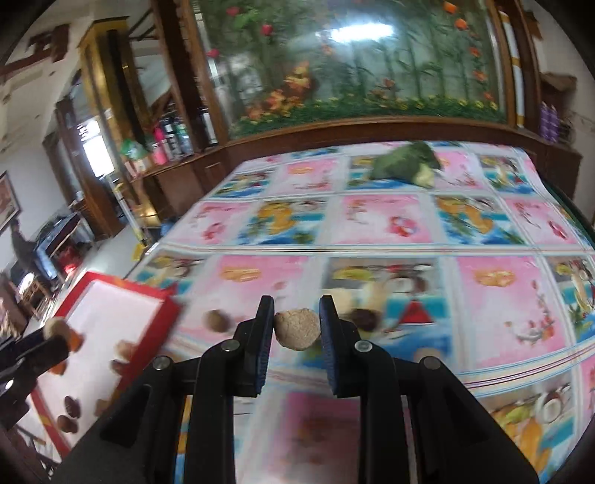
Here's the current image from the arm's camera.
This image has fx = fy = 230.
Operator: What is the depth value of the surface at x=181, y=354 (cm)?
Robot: 19.0 cm
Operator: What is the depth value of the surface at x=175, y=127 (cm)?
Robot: 142.2 cm
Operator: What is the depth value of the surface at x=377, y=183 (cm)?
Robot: 37.3 cm
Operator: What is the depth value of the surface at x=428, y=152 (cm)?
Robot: 30.6 cm
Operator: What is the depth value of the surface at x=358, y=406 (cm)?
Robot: 12.6 cm
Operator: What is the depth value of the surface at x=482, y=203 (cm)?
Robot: 26.2 cm
